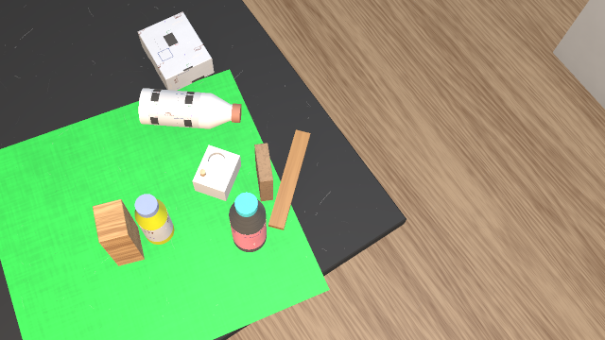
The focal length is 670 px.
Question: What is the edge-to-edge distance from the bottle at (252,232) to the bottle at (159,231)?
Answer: 3.5 inches

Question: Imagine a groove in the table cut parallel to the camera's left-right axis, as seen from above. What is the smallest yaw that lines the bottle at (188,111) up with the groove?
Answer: 4°

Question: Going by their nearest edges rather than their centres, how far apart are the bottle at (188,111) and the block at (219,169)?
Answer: 1.4 inches

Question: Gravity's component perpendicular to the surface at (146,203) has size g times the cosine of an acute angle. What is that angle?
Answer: 0°

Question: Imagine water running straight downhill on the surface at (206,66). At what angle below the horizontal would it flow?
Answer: 89°

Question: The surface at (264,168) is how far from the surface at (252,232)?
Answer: 4.0 inches

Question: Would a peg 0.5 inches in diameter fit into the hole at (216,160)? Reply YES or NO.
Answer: YES

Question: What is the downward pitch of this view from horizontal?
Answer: 67°

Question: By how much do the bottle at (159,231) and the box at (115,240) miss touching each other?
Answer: 0.3 inches

